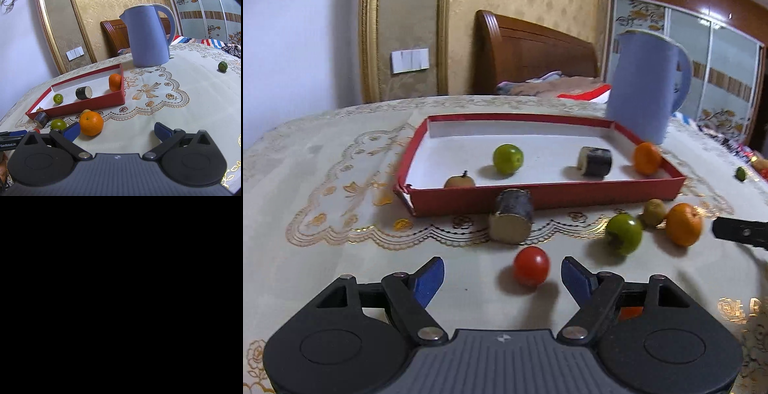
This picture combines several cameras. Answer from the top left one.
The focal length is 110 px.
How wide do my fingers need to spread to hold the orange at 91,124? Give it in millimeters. About 43 mm across.
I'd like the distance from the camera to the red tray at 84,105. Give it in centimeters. Roughly 24.3 cm from the viewpoint.
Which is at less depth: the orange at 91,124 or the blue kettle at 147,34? the orange
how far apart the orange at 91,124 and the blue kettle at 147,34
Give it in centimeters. The distance is about 33.5 cm.
